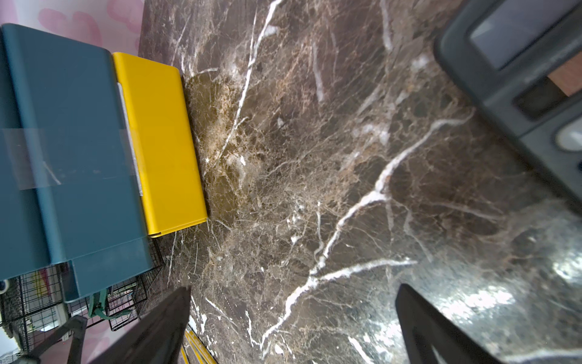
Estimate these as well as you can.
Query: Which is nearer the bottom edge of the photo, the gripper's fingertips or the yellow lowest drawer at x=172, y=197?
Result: the gripper's fingertips
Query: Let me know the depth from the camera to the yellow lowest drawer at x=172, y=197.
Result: around 9.5 in
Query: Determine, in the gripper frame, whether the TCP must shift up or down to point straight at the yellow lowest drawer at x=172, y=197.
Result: down
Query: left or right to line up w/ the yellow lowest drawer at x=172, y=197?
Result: left
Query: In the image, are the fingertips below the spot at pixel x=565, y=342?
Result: no
